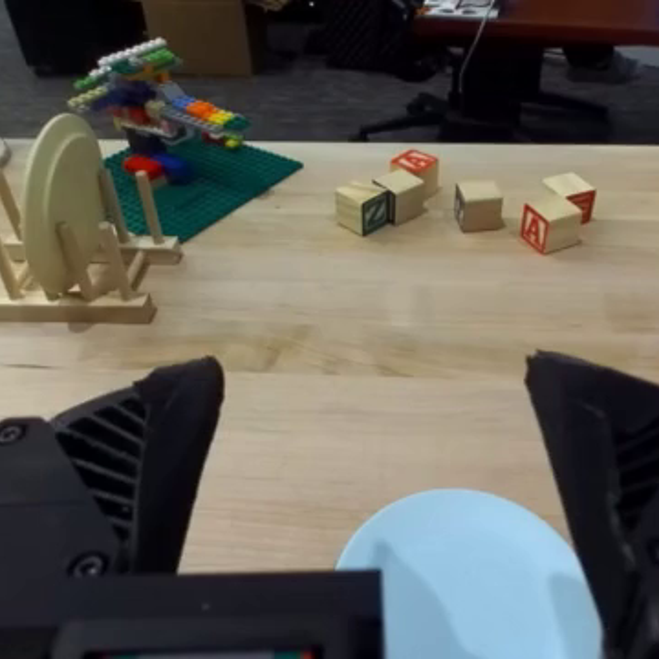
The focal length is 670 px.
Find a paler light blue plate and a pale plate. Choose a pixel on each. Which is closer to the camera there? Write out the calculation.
Paler light blue plate: at (486, 592), depth ≈ 29.1 cm
Pale plate: at (63, 193), depth ≈ 40.4 cm
Comparison: 29.1 < 40.4
Closer to the camera: paler light blue plate
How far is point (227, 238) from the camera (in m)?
0.519
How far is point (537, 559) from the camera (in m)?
0.302
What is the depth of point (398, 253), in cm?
49.9
